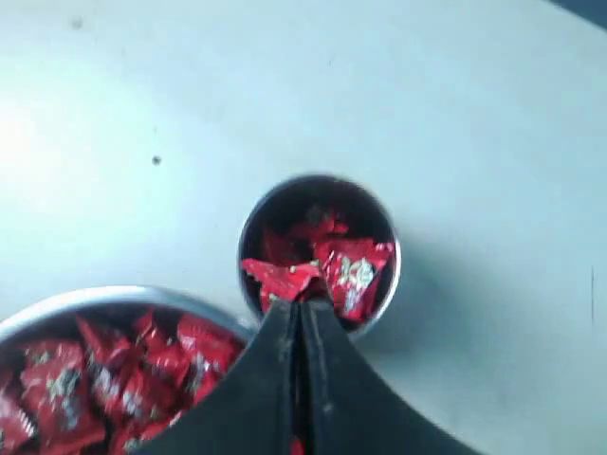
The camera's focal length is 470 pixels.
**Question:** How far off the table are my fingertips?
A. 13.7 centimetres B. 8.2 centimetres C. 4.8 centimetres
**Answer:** A

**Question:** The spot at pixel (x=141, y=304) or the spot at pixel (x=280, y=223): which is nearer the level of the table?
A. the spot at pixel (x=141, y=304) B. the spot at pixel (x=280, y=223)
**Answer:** A

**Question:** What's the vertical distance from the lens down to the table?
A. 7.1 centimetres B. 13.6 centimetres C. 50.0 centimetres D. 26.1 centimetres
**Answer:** D

